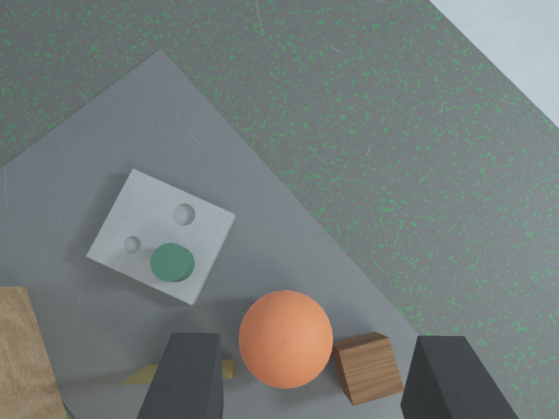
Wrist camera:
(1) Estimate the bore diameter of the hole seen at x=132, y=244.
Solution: 1.2cm
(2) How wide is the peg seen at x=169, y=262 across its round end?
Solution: 2.3cm
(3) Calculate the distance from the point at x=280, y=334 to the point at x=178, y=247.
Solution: 8.2cm
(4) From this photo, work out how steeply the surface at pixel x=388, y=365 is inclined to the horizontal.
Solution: 0 degrees
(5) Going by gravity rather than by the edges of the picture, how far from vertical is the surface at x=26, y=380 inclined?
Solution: 0 degrees
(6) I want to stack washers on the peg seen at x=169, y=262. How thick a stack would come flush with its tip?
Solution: 2.1cm
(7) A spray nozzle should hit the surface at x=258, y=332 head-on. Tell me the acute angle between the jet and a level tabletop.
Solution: 52 degrees
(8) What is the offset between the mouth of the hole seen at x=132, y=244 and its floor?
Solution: 0.3cm
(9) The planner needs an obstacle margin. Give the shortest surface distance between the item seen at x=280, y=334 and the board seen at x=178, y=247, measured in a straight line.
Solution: 3.6cm
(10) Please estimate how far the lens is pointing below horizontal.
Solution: 80 degrees
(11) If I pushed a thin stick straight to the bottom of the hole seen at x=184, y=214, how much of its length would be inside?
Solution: 0.4cm
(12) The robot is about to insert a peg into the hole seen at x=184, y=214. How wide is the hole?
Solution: 1.5cm
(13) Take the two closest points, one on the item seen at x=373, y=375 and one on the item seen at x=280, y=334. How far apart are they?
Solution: 0.4cm
